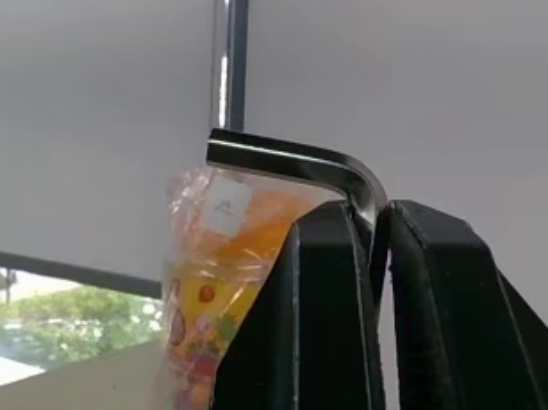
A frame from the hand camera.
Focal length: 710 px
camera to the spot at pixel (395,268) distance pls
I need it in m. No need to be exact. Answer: 0.09
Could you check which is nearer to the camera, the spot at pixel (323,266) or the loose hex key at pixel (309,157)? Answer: spot at pixel (323,266)
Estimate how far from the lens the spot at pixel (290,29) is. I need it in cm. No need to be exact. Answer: 79
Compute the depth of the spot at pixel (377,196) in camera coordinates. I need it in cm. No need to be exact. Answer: 10
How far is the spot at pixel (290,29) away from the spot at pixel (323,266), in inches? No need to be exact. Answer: 29
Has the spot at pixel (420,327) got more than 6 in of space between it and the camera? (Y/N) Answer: N
